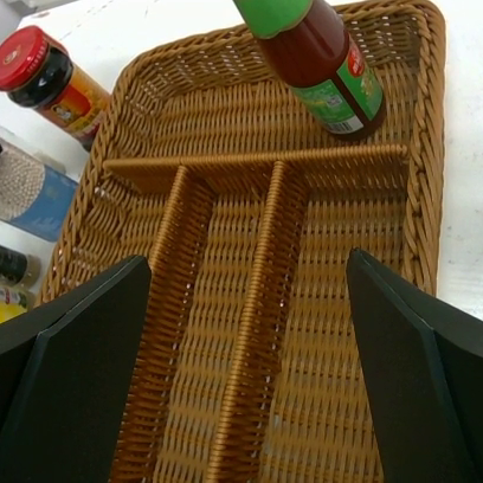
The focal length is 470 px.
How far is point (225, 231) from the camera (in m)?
0.380
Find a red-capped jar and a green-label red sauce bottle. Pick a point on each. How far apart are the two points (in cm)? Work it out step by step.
Red-capped jar: pixel (30, 68), depth ~ 38.6 cm
Green-label red sauce bottle: pixel (306, 44), depth ~ 26.6 cm
Offset across the image ~ 22.0 cm
Depth offset = 38.6 - 26.6 = 12.0 cm
Total distance = sqrt(offset across the image**2 + depth offset**2) = sqrt(22.0**2 + 12.0**2) = 25.1 cm
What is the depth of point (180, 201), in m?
0.353
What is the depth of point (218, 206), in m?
0.391
